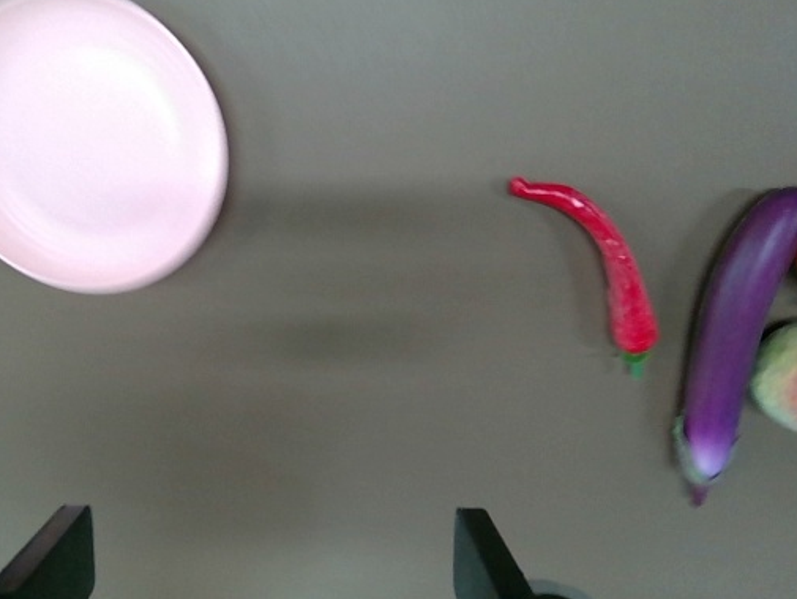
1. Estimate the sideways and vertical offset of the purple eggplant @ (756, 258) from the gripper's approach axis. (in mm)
303 right / 62 up
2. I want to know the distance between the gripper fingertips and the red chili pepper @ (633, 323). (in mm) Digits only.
353
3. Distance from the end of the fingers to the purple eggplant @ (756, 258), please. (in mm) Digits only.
393
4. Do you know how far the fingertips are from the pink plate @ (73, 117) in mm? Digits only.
343
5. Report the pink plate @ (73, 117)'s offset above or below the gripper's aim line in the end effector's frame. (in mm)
156 up
